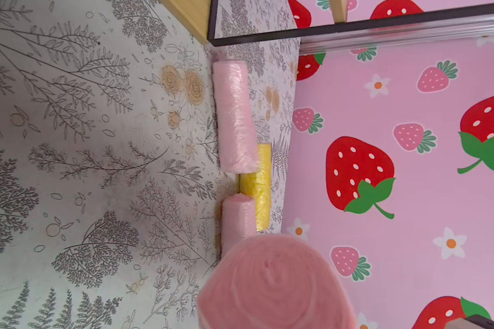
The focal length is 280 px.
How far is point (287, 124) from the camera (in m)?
0.661
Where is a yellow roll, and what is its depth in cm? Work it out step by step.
Position in the image: (254, 183)
Edges: (239, 187), (270, 187)
Apparent size = 270 - 239 = 31 px
Real size: about 4.8 cm
Depth = focal length * real size / apparent size = 280 * 4.8 / 31 = 43.4 cm
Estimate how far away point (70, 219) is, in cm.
21.2
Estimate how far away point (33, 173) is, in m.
0.188
